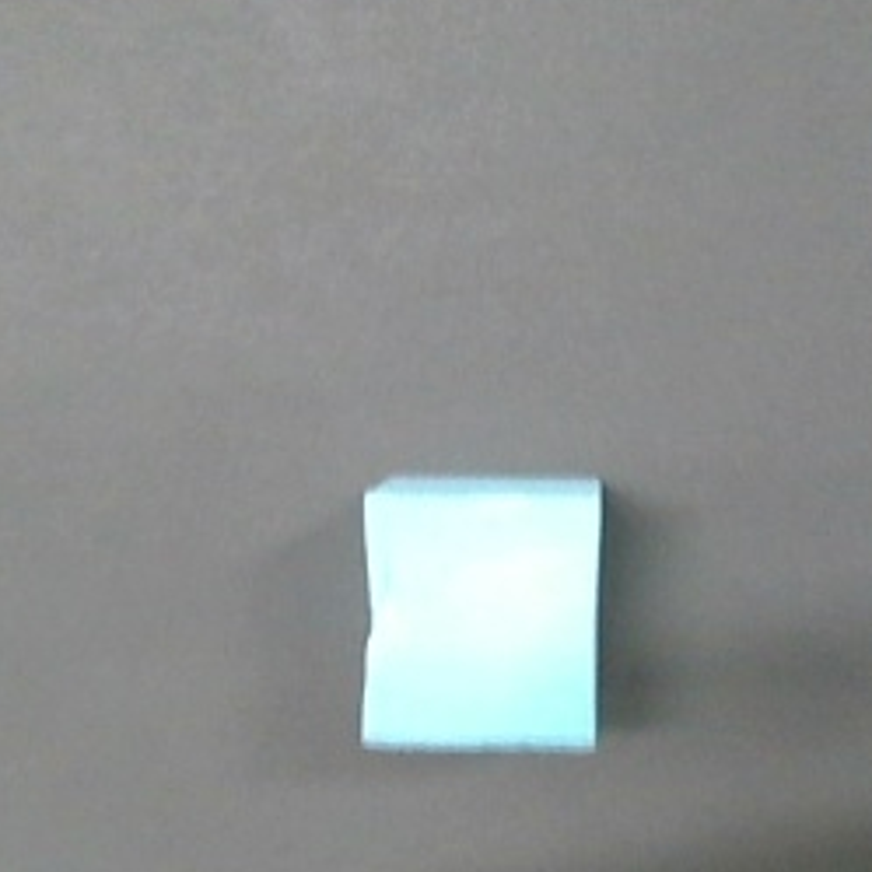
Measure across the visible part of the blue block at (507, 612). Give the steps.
Real span ≈ 5.5 cm
Endpoints: (372, 612), (597, 612)
Apparent span = 597 - 372 = 225 px
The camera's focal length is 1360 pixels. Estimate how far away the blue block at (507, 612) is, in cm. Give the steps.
Distance = focal length * real span / apparent span = 1360 * 5.5 / 225 = 33.2 cm
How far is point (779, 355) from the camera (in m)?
0.376
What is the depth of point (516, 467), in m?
0.384
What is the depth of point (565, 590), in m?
0.332
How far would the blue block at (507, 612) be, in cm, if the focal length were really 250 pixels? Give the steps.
Distance = focal length * real span / apparent span = 250 * 5.5 / 225 = 6.1 cm
